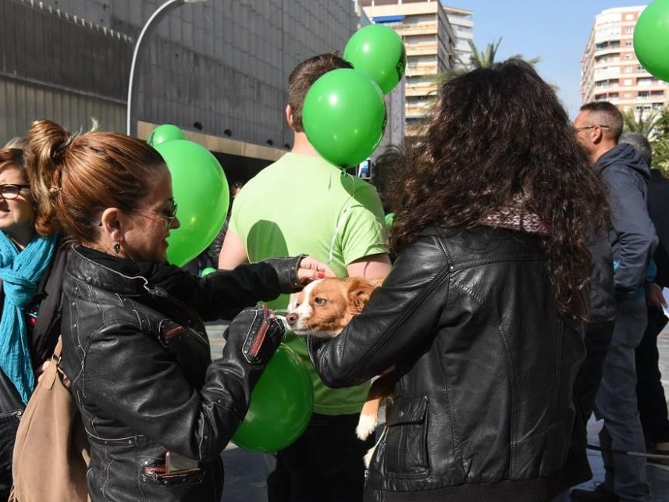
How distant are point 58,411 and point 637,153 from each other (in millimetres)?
3536

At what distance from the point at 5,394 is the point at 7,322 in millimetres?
282

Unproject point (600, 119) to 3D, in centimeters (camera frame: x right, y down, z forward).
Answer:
(172, -85, 434)

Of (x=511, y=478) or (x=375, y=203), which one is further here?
(x=375, y=203)

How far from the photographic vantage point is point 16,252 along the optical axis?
8.69ft

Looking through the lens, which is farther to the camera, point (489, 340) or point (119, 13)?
point (119, 13)

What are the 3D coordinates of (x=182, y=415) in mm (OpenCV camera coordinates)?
(-374, 405, 1621)

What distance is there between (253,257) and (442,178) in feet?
3.88

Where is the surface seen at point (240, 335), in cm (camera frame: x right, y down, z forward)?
(-26, 23, 181)

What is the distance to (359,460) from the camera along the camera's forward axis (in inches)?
99.7

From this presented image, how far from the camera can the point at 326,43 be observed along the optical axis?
37.6m

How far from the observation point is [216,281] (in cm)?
231

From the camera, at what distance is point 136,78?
514 inches

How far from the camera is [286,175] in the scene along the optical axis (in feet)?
8.77

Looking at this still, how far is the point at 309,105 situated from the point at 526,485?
5.26 ft

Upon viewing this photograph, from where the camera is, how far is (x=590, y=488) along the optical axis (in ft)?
15.1

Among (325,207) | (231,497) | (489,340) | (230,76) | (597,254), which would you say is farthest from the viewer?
(230,76)

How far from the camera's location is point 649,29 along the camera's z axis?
4488mm

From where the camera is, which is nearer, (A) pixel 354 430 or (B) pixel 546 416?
(B) pixel 546 416

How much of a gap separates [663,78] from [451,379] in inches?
154

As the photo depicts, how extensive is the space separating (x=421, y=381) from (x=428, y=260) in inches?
12.6

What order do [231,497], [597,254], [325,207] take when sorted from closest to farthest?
[325,207], [597,254], [231,497]

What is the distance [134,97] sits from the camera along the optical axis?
12790 mm
